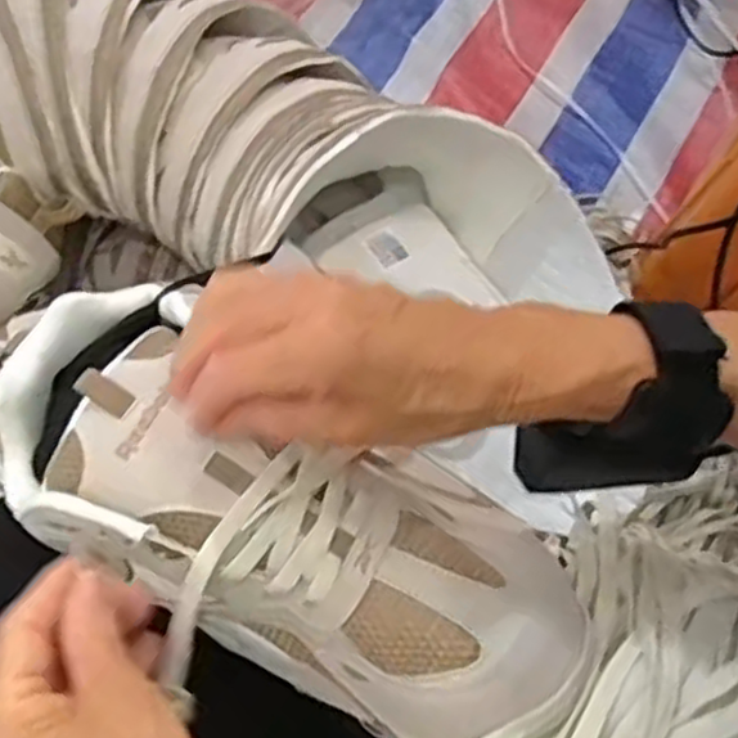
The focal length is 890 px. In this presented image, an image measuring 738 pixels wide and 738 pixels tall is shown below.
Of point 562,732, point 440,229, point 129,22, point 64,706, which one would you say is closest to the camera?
point 64,706

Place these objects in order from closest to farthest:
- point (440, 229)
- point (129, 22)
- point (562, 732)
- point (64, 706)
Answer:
point (64, 706) < point (562, 732) < point (129, 22) < point (440, 229)

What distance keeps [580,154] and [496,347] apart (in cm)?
58.3

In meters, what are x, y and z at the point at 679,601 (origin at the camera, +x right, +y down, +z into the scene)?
(0.123, 0.091, 0.374)

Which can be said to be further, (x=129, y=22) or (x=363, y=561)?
(x=129, y=22)

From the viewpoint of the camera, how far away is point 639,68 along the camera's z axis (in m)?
0.868

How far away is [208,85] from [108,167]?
80 millimetres

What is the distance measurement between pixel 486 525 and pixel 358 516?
64 mm

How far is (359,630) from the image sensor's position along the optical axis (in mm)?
365

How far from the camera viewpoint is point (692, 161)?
0.849 metres

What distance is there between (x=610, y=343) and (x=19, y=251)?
364 millimetres

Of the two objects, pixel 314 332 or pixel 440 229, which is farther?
pixel 440 229

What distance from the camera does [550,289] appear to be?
1.786 ft

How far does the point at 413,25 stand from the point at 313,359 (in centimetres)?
66.0

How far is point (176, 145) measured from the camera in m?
0.530

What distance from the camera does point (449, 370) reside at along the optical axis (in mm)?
310

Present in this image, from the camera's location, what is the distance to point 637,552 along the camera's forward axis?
419mm

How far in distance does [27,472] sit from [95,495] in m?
0.057

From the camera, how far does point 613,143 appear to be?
849mm

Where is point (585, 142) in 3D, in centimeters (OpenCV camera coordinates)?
(20.6, -21.6, 85.0)

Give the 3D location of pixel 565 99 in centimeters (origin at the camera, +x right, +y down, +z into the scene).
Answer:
(18.9, -26.1, 86.0)

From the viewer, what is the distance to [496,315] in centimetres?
33.3

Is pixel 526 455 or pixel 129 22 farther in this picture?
pixel 129 22
